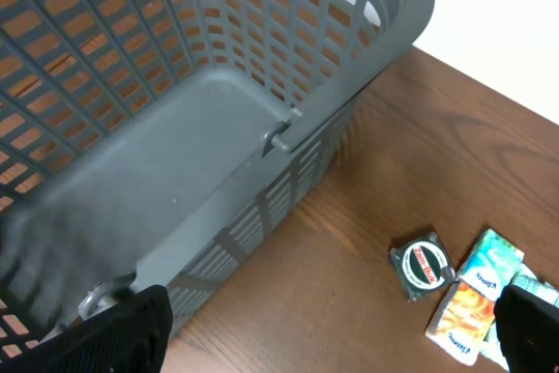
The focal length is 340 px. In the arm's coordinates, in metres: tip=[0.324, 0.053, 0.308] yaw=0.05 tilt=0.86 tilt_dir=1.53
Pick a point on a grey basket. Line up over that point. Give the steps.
Grey basket: pixel (216, 83)
Spot straight below the gripper: (297, 324)
Error right in the picture ≈ -0.130 m
Error up in the picture ≈ 0.308 m
Picture right, in the arm's axes = (cos(yaw), sin(yaw)) = (cos(0.05), sin(0.05)) = (0.999, 0.050)
Picture up, in the arm's axes = (-sin(yaw), cos(yaw)) = (-0.050, 0.999)
Move = error right × picture right + error up × picture up = -0.130 × (0.999, 0.050) + 0.308 × (-0.050, 0.999) = (-0.145, 0.301) m
Goal = tip + move = (0.324, 0.053) + (-0.145, 0.301) = (0.179, 0.354) m
Distance to move = √((-0.145)² + 0.301²) = 0.334 m
Lined up to begin with (within 0.02 m)? 0.334 ≥ 0.02, so no
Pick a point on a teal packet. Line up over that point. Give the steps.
Teal packet: pixel (488, 270)
Spot straight below the gripper: (297, 324)
Error right in the picture ≈ 0.220 m
Error up in the picture ≈ 0.060 m
Picture right, in the arm's axes = (cos(yaw), sin(yaw)) = (cos(0.05), sin(0.05)) = (0.999, 0.050)
Picture up, in the arm's axes = (-sin(yaw), cos(yaw)) = (-0.050, 0.999)
Move = error right × picture right + error up × picture up = 0.220 × (0.999, 0.050) + 0.060 × (-0.050, 0.999) = (0.217, 0.071) m
Goal = tip + move = (0.324, 0.053) + (0.217, 0.071) = (0.541, 0.124) m
Distance to move = √(0.217² + 0.071²) = 0.228 m
Lined up to begin with (within 0.02 m)? 0.228 ≥ 0.02, so no
